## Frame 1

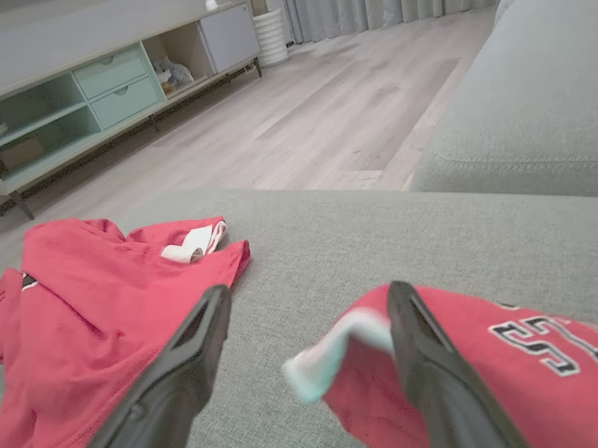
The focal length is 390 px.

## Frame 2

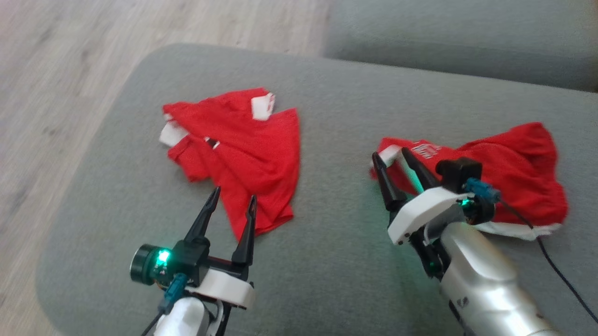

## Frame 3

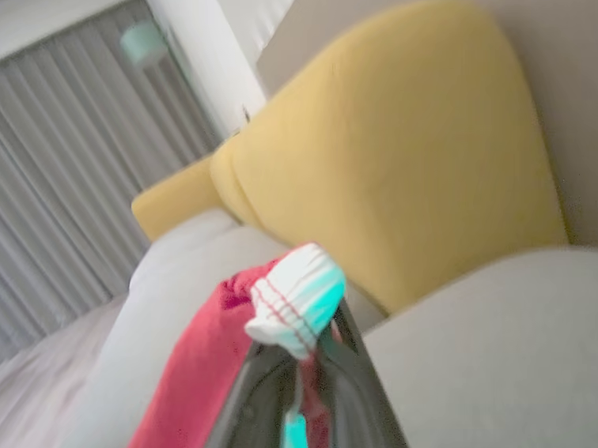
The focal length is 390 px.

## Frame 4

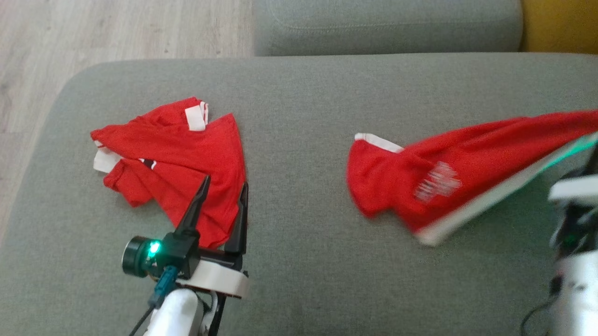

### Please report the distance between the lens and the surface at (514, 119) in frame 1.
Roughly 0.47 metres.

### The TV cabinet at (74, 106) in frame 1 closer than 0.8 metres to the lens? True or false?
false

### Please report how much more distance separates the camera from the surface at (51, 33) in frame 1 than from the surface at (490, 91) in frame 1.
Roughly 1.54 metres.

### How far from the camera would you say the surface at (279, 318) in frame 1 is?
I'd say 0.25 metres.

